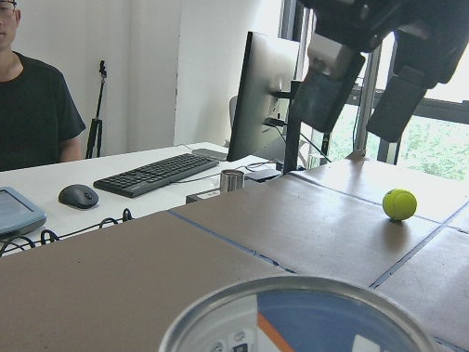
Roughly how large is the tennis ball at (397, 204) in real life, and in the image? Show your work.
Actual span ≈ 6.5 cm
Edge pixels: (383, 204), (416, 204)
Apparent span = 416 - 383 = 33 px
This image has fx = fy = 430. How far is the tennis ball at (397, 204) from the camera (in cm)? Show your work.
Distance from the camera = focal length · actual span / apparent span = 430 · 6.5 / 33 = 84.7 cm
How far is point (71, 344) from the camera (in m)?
0.447
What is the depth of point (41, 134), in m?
1.372
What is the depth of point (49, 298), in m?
0.518
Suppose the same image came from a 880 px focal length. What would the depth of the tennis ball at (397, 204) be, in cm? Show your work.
Distance from the camera = focal length · actual span / apparent span = 880 · 6.5 / 33 = 173.3 cm
